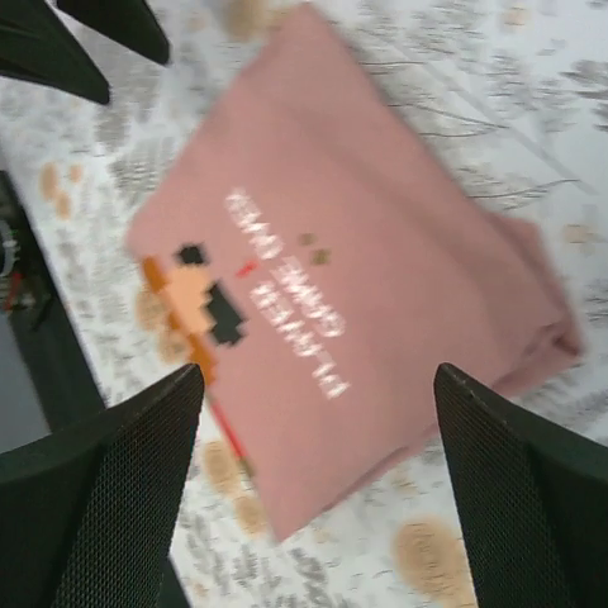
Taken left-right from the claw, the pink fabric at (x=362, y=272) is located 22 mm right.
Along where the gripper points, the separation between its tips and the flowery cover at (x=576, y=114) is 126 mm.
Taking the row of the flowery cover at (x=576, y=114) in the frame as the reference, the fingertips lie below it.
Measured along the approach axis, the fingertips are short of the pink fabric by 102 mm.
